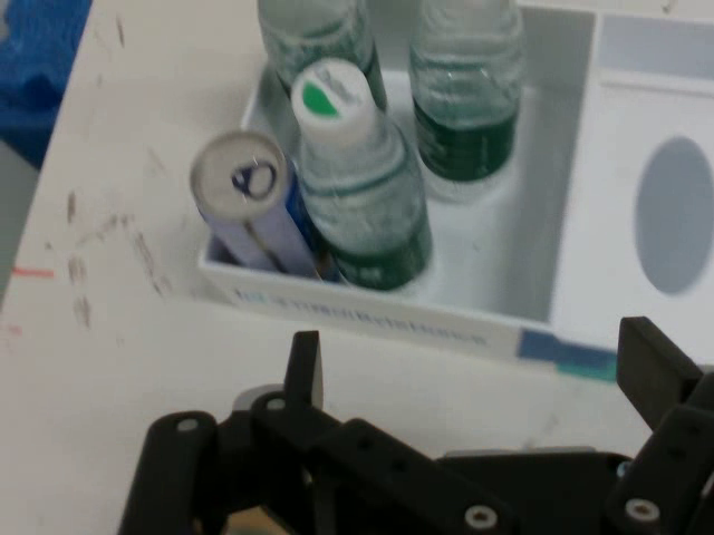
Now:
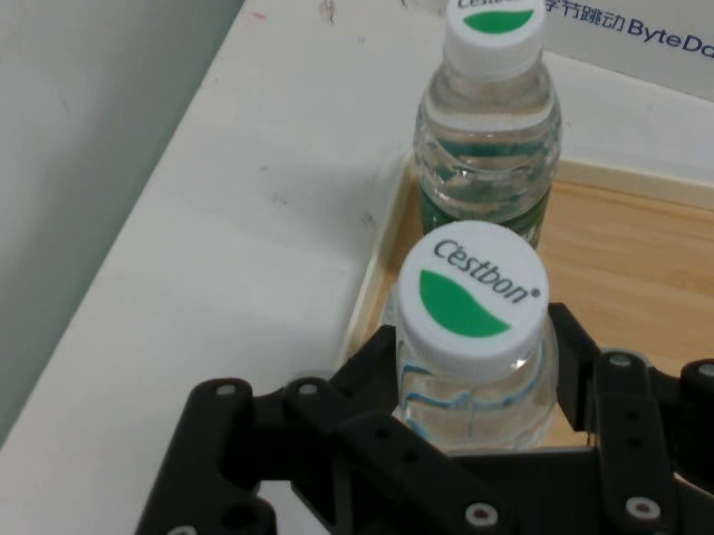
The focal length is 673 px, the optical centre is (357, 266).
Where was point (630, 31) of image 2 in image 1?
[359, 317]
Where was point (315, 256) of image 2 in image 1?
out of view
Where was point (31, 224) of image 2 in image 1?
out of view
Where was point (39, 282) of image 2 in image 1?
out of view
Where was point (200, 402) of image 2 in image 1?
on the gripper
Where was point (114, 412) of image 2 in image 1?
out of view
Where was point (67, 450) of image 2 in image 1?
out of view
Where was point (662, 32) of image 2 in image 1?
[386, 319]
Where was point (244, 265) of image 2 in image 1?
out of view
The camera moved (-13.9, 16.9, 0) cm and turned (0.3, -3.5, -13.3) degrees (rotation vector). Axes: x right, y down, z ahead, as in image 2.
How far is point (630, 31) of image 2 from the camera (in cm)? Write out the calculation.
Match in image 1: (359, 317)
Lens distortion: small
With the camera's turn undone = (359, 317) rotated by (-0.3, 3.5, 13.3) degrees = (388, 324)
Parallax in y = 324 - 31 = 293 px
Pixels from centre = 324 - 266 = 58 px
Depth = (focal length · move down - pixels from centre · move ahead) / parallax = (673 · 16.9 - 58 · 0) / 293 = (11373.7 - 0) / 293 = 11373.7 / 293 = 38.8 cm
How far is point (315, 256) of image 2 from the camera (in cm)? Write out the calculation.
Match in image 1: out of view, so can't triangulate
Estimated depth ≈ 39.9 cm
